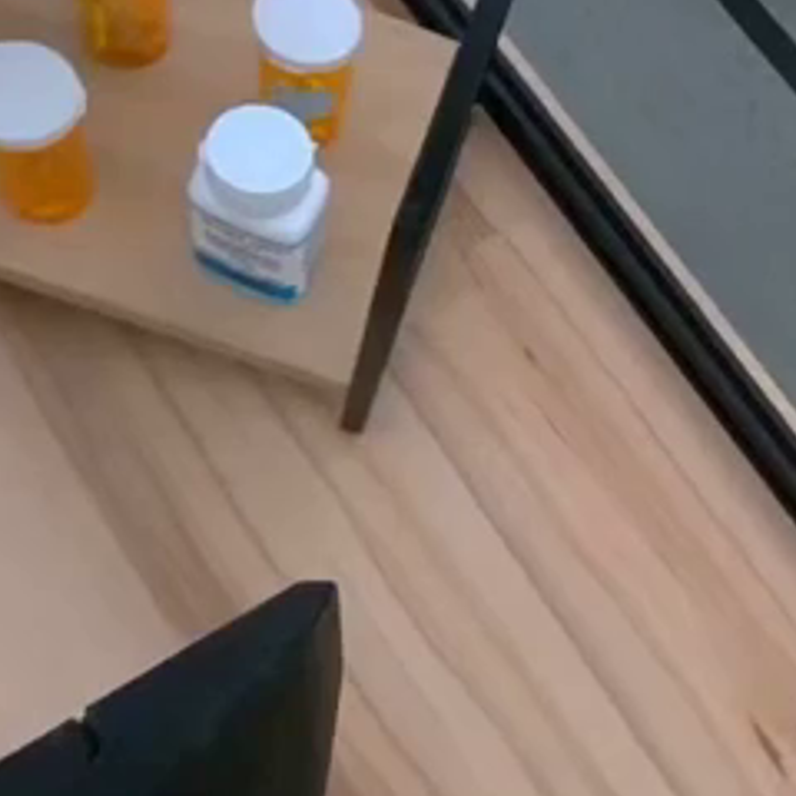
From the camera's view, is the claim 'the white cap at pixel column 18, row 94 is not left of the white bottle at pixel column 263, row 187' mistaken?
A) no B) yes
B) yes
Sweeping the white bottle at pixel column 263, row 187 away from the white cap at pixel column 18, row 94 means moving it which way in the image, right or left?
A) left B) right
B) right
